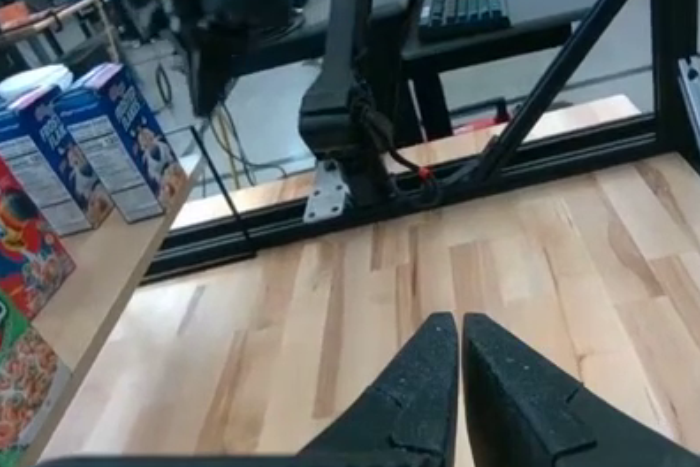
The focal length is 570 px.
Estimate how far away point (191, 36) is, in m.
0.46
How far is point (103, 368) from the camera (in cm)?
60.2
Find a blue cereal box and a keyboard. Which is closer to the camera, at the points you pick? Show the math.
Blue cereal box: pixel (25, 131), depth ≈ 47.9 cm
Keyboard: pixel (465, 4), depth ≈ 105.0 cm
Depths: 47.9 < 105.0
Closer: blue cereal box
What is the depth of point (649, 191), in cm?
60.4
